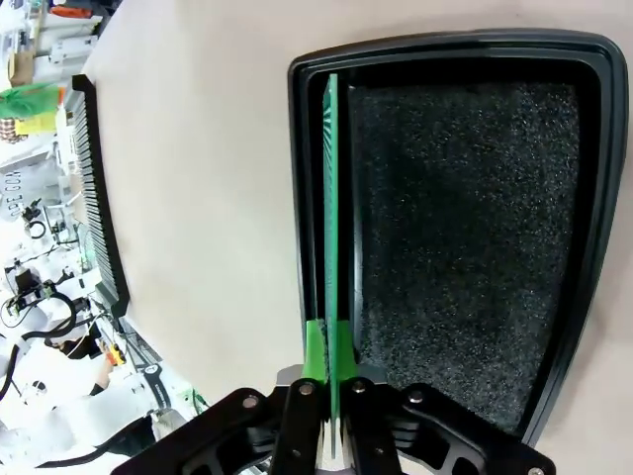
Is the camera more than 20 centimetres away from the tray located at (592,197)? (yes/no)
No
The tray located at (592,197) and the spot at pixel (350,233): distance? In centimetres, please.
11.7 centimetres
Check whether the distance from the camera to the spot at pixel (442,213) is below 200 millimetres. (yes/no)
Yes
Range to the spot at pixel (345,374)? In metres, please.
0.114 metres
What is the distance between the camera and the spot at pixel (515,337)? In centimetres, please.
12.8 centimetres
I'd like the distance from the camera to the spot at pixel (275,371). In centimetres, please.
30.2 centimetres
